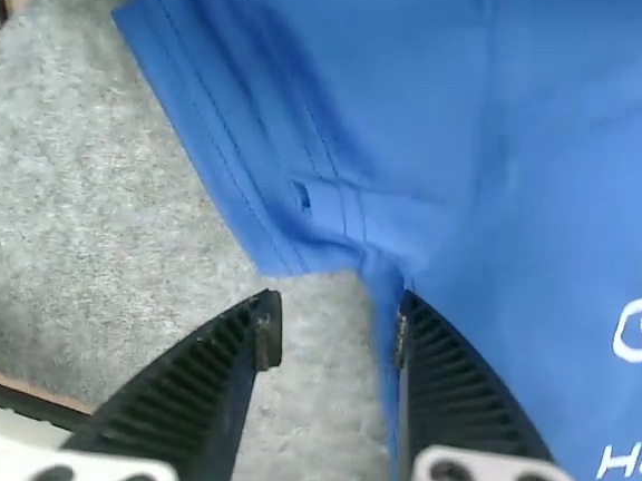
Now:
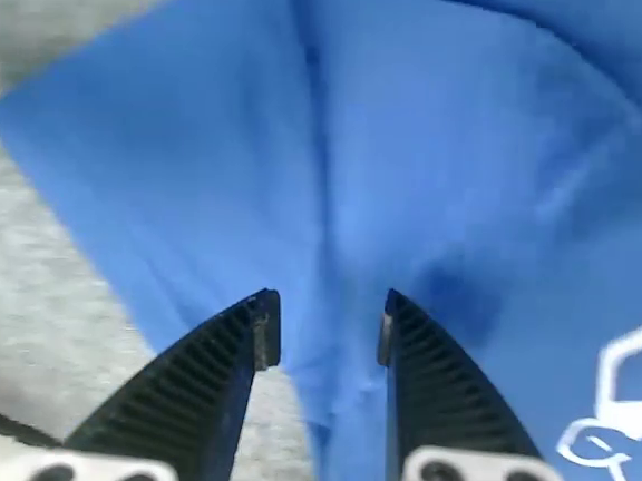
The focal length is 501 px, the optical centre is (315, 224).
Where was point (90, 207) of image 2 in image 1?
[186, 122]
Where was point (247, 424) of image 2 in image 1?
[312, 369]
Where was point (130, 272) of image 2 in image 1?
[215, 193]
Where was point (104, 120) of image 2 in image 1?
[214, 31]
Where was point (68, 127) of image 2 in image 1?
[179, 38]
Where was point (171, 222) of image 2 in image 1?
[262, 134]
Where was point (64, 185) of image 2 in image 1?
[164, 99]
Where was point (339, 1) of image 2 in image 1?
out of view
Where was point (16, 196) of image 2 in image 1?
[112, 113]
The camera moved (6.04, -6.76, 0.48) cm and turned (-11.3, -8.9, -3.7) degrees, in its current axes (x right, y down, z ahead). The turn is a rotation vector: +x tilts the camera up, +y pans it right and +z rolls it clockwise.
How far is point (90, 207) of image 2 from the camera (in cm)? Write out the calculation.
Same point in image 1: (186, 122)
Lens distortion: small
Corrected for the turn = (186, 122) rotated by (11.3, 8.9, 3.7) degrees = (271, 12)
Parallax in y = 12 − 207 = -195 px
Pixels from centre = 12 − 224 = -212 px
Depth = (focal length × move down − pixels from centre × move ahead) / parallax = (501 × (-6.76) − (-212) × 0.48) / (-195) = (-3386.76 − (-101.76)) / (-195) = -3285 / (-195) = 16.8 cm
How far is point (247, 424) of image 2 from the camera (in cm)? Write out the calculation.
Same point in image 1: (312, 369)
Lens distortion: small
Corrected for the turn = (312, 369) rotated by (11.3, 8.9, 3.7) degrees = (383, 269)
Parallax in y = 269 − 424 = -155 px
Pixels from centre = 269 − 224 = 45 px
Depth = (focal length × move down − pixels from centre × move ahead) / parallax = (501 × (-6.76) − 45 × 0.48) / (-155) = (-3386.76 − 21.6) / (-155) = -3408.36 / (-155) = 22.0 cm
